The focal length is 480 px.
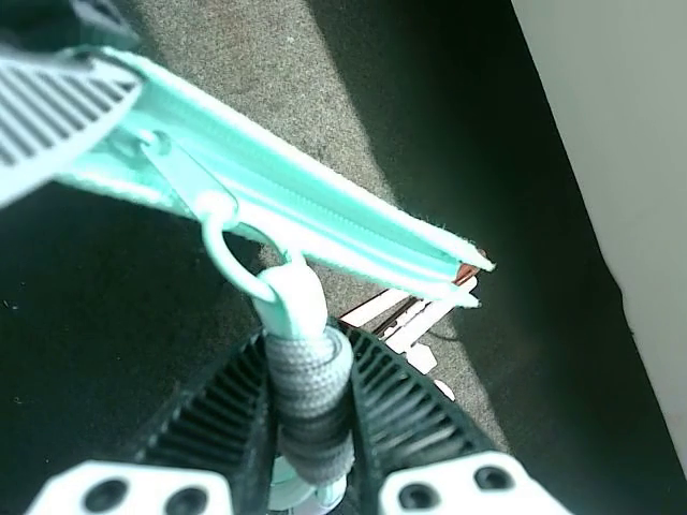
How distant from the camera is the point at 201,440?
0.288ft

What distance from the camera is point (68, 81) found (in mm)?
101

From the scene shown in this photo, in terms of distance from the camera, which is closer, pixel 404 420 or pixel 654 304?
pixel 404 420

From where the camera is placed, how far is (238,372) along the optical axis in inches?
4.26

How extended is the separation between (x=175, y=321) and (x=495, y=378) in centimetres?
25.1

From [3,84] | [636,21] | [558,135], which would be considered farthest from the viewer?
[558,135]

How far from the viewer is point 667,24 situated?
31.1cm

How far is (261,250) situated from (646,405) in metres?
0.406

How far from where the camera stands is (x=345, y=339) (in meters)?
0.113

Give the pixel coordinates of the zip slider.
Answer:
(161, 150)

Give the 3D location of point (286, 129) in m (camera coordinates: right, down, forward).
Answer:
(-0.047, -0.087, 0.327)

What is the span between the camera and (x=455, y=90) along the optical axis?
383mm

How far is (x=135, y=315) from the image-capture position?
0.931 ft

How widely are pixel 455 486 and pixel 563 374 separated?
1.298 feet

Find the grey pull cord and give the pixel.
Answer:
[307,359]

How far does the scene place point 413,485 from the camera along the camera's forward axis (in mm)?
74

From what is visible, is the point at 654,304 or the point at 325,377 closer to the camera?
the point at 325,377

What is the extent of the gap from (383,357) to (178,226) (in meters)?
0.217

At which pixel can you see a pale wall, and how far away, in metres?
(622,129), 0.372 metres

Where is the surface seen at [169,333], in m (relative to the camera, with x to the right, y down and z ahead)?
(-0.112, 0.045, 0.291)
